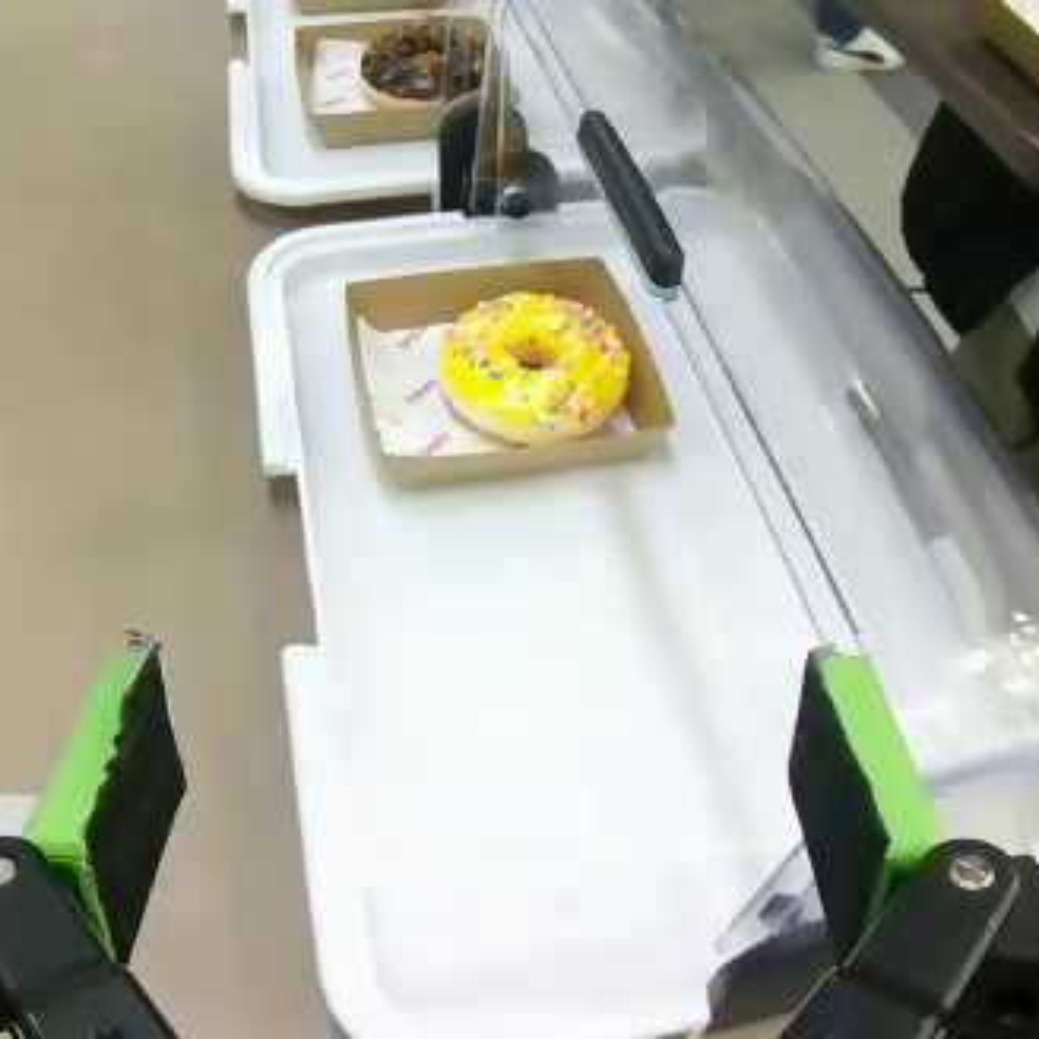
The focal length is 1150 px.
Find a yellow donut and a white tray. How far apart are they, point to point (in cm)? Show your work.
Yellow donut: pixel (536, 369), depth: about 56.9 cm
White tray: pixel (283, 169), depth: about 73.5 cm
Difference across the image: about 19.5 cm
Depth difference = 73.5 - 56.9 = 16.6 cm
Straight-line distance = sqrt(difference across the image^2 + depth difference^2) = sqrt(19.5^2 + 16.6^2) = 25.6 cm
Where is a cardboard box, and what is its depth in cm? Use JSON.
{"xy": [438, 296], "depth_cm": 61.6}
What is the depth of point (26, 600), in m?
0.50
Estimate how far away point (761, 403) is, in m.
0.32
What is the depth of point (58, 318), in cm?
64.4
